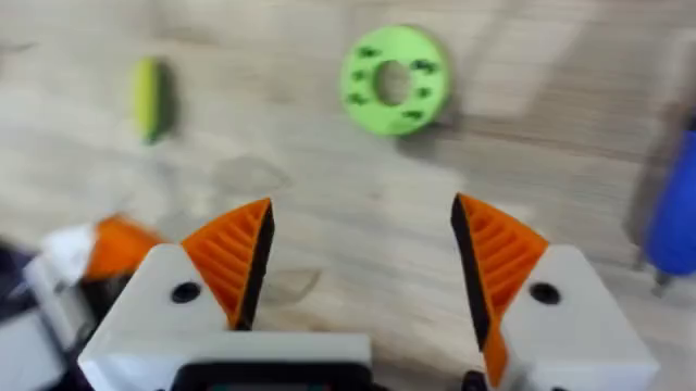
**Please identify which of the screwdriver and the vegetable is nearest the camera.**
The screwdriver

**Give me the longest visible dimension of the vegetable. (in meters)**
0.090 metres

